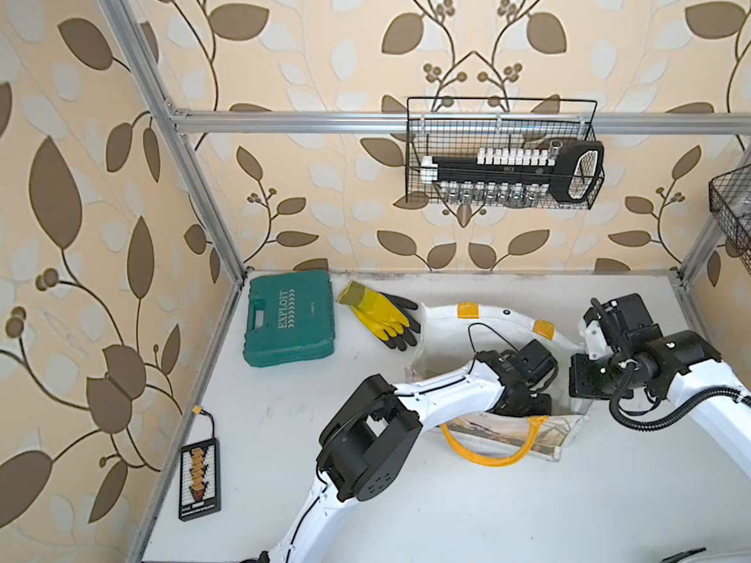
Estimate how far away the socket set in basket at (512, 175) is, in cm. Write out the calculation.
Opposite edges: (512, 147), (512, 203)
Actual span ≈ 10.4 cm
Span in the image = 203 − 147 = 56 px
Focal length ≈ 470 px
Depth = focal length × actual span ÷ span in the image = 470 × 10.4 ÷ 56 = 87.3 cm
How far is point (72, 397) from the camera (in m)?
0.716
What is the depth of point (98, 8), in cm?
77.3
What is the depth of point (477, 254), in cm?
123.1
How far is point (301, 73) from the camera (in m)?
0.878
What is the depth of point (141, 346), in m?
0.874
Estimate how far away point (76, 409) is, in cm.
72.0
